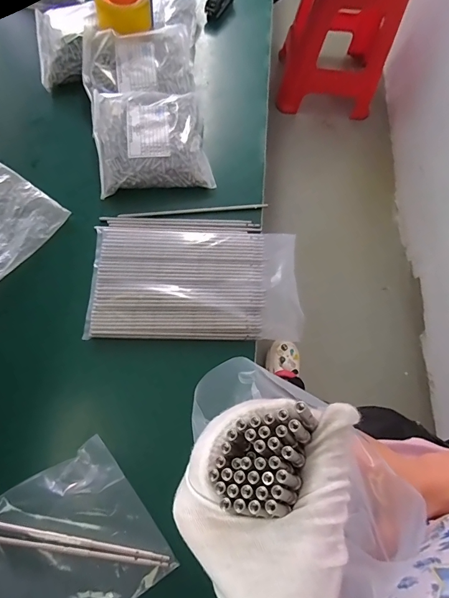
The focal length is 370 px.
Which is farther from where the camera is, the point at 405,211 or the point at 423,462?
the point at 405,211

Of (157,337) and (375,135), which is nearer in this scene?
(157,337)

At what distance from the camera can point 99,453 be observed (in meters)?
0.47

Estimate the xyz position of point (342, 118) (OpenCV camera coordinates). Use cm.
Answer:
(47.3, -73.1, 159.2)

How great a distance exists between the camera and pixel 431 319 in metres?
1.20

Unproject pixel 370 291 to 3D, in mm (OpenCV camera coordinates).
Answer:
(535, -22, 1413)

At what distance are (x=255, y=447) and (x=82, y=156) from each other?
0.71 meters

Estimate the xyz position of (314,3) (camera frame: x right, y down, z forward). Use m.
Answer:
(0.286, -0.967, 1.298)

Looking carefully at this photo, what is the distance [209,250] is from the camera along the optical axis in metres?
0.59

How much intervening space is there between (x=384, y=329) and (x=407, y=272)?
0.703 ft

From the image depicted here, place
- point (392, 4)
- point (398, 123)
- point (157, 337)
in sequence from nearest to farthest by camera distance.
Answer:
point (157, 337) < point (392, 4) < point (398, 123)

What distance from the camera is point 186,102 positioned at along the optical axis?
651mm

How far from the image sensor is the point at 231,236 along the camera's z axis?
600 mm

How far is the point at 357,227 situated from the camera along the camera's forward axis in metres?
1.62

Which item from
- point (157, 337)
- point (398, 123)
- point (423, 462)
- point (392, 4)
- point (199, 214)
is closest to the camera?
point (423, 462)

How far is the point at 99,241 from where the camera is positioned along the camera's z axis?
58.0 cm

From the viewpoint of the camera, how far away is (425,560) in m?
0.22

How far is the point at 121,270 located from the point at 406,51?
1.51m

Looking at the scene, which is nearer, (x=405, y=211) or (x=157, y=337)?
(x=157, y=337)

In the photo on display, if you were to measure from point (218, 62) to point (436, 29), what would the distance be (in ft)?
3.38

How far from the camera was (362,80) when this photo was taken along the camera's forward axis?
1.50 m

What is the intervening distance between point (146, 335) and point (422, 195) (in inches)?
46.52

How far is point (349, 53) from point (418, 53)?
29.8cm
